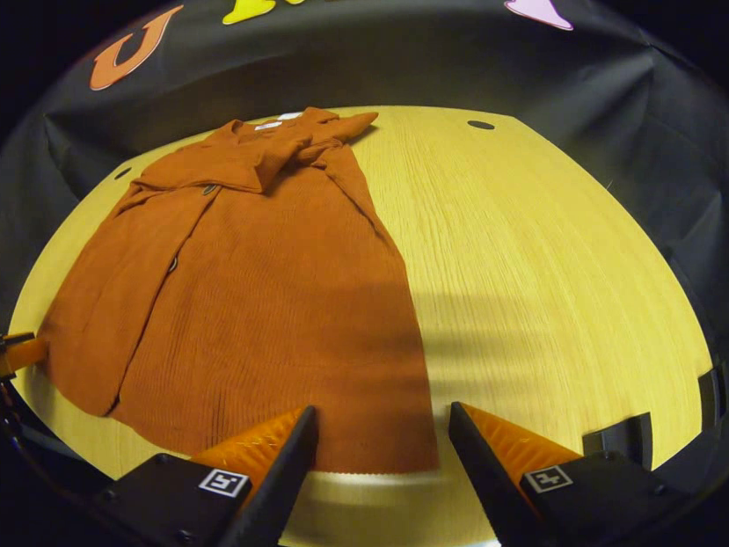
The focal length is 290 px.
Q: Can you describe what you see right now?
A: A rust-orange buttoned garment lies with its sleeves folded in on a pale wooden surface, with black sheeting and colourful cutouts behind it and gripper fingers in the foreground.
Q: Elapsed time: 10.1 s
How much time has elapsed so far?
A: 10.1 s have elapsed.
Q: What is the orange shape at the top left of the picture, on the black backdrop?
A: It is an orange cutout shaped like the letter U.
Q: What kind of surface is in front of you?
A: A light wood-grain tabletop
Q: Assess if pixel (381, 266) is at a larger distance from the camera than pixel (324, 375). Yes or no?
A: yes
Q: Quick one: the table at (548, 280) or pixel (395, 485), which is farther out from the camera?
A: The table at (548, 280), it's more distant.
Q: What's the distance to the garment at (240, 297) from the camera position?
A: It's 19.0 cm away.
